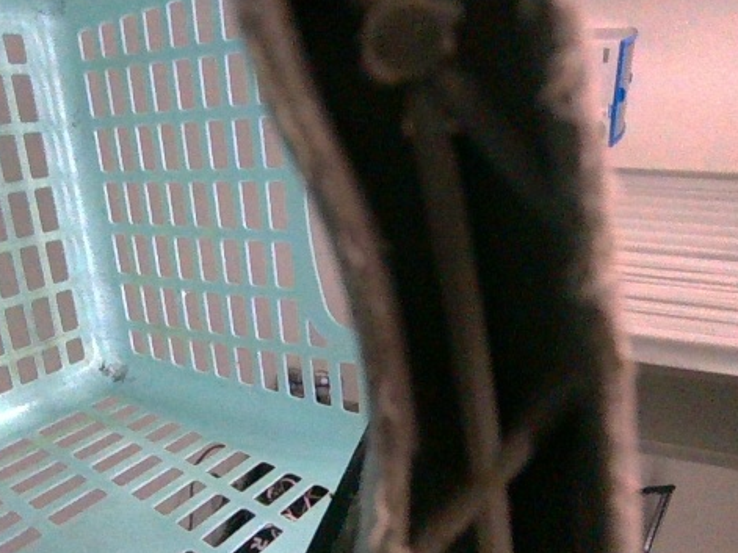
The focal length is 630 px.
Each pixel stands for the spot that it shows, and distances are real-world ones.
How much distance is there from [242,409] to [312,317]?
67 millimetres

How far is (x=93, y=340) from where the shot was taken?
338mm

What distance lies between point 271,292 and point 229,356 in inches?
1.86

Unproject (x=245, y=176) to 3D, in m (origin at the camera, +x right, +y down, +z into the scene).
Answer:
(-0.054, -0.043, 0.271)

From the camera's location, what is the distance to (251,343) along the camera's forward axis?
296mm

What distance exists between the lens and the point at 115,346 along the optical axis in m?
0.340

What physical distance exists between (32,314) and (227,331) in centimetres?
10.3

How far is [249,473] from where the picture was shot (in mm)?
268

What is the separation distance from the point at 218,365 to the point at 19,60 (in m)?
0.170

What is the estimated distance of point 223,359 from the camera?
0.307 metres

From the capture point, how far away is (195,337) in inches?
12.31

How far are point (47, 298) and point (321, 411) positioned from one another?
0.156m

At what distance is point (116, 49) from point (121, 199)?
0.071m

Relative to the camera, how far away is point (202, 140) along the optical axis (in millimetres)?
277

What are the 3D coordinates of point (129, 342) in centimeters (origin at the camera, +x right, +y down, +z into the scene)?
(-13.1, 3.6, 33.6)

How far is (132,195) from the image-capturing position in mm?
307

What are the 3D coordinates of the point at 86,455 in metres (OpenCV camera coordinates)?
(-0.131, 0.083, 0.283)

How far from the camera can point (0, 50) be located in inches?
10.93
